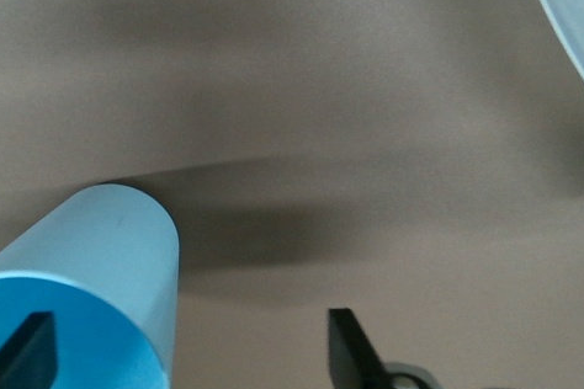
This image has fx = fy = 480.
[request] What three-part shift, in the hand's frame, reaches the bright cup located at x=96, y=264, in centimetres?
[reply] 2.9 cm to the left, 2.3 cm up and 1.2 cm back
